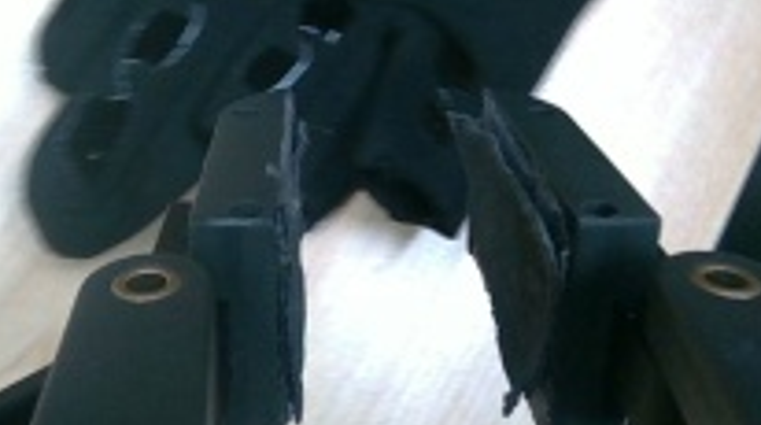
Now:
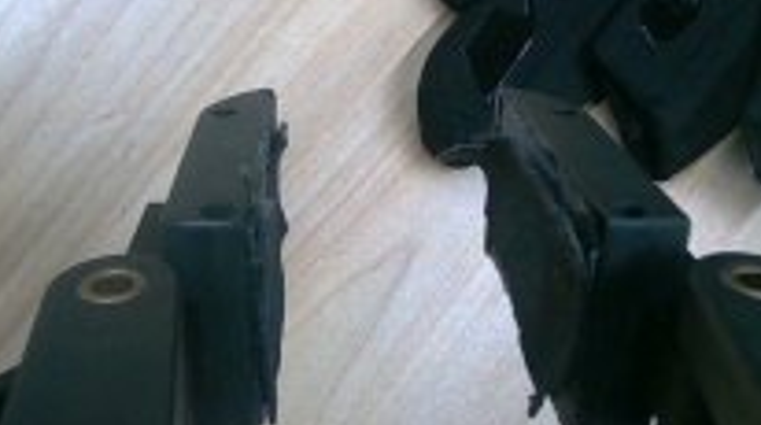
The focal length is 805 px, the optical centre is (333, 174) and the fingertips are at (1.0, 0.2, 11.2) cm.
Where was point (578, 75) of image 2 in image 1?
[191, 145]
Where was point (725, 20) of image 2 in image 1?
[342, 60]
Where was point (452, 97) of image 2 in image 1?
[56, 191]
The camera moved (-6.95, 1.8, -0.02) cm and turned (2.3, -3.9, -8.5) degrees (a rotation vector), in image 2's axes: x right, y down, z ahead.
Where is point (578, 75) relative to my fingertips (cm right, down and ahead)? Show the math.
In image 1: (191, 145)
Lens distortion: small
Without the rotation = (191, 145) rotated by (-2.3, 3.9, 8.5) degrees = (250, 161)
Disparity in x = 250 - 578 = -328 px
Pixels from centre = 250 - 333 = -83 px
Depth = (focal length × move right - pixels from centre × move ahead) / disparity = (805 × (-6.95) - (-83) × (-0.02)) / (-328) = (-5594.75 - 1.66) / (-328) = -5596.41 / (-328) = 17.1 cm
Right of the camera = (x - centre x) × depth / focal length = (578 - 333) × 17.1 / 805 = 5.2 cm
Down from the camera = (y - centre y) × depth / focal length = (75 - 174) × 17.1 / 805 = -2.1 cm
From the fingertips = (right, down, depth) - fingertips = (5.2, -2.1, 17.1) - (1.0, 0.2, 11.2) = (4.2, -2.3, 5.9) cm
Between the fingers? no
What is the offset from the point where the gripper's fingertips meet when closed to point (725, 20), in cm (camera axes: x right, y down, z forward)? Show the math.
In image 1: (342, 60)
Lens distortion: small
Without the rotation = (342, 60) rotated by (-2.3, 3.9, 8.5) degrees = (411, 99)
Disparity in x = 411 - 725 = -314 px
Pixels from centre = 411 - 333 = 78 px
Depth = (focal length × move right - pixels from centre × move ahead) / disparity = (805 × (-6.95) - 78 × (-0.02)) / (-314) = (-5594.75 - (-1.56)) / (-314) = -5593.19 / (-314) = 17.8 cm
Right of the camera = (x - centre x) × depth / focal length = (725 - 333) × 17.8 / 805 = 8.7 cm
Down from the camera = (y - centre y) × depth / focal length = (20 - 174) × 17.8 / 805 = -3.4 cm
From the fingertips = (right, down, depth) - fingertips = (8.7, -3.4, 17.8) - (1.0, 0.2, 11.2) = (7.7, -3.6, 6.6) cm
Between the fingers? no
